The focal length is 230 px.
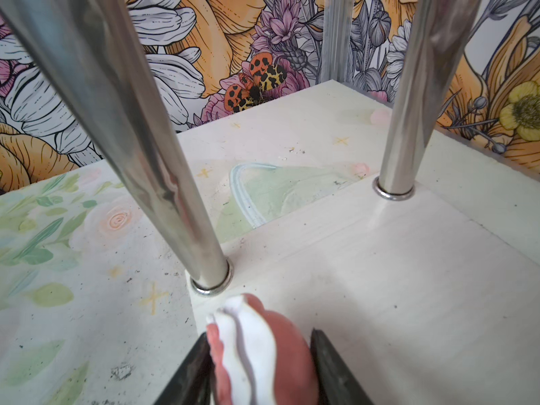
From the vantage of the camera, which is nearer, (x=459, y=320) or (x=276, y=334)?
(x=276, y=334)

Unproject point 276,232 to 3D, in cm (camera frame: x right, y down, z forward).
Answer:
(0.4, 2.3, 17.5)

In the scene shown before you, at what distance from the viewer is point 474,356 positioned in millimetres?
112

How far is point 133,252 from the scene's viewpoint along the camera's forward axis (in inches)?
10.28

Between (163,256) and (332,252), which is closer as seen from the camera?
(332,252)

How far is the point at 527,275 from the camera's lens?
135mm

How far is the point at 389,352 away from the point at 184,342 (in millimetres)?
160

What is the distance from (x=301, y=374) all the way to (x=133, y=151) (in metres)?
0.09

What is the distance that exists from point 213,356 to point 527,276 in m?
0.18

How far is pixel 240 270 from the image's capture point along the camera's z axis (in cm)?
15.7

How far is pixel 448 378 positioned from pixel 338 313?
2.14 inches

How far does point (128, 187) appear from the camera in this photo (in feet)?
0.31

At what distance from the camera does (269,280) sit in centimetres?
14.9

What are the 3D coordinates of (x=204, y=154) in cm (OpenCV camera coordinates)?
(-11.2, -7.4, 38.4)

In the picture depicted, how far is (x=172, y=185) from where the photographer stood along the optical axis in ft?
0.32

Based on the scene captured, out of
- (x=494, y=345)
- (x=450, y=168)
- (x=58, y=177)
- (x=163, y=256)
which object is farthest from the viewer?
(x=58, y=177)

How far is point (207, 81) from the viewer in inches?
18.15
